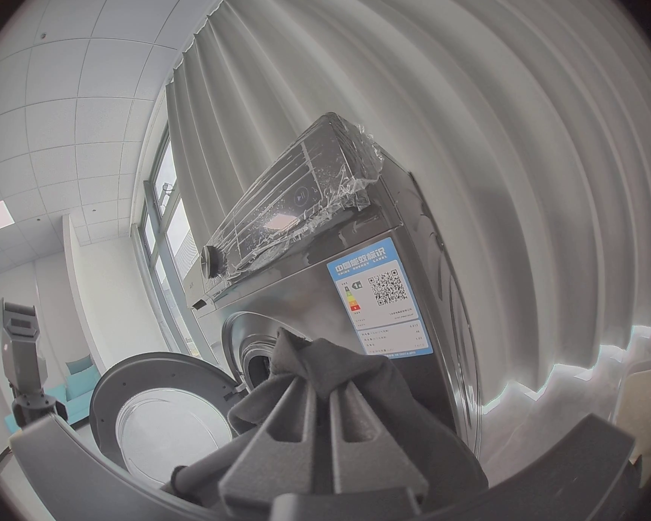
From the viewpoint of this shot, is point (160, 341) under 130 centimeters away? no
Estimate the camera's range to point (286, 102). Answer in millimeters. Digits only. 698
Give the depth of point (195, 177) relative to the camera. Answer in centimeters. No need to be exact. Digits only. 99
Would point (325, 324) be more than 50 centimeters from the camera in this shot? no
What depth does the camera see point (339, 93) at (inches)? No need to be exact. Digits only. 22
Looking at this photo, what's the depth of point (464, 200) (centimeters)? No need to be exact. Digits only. 47
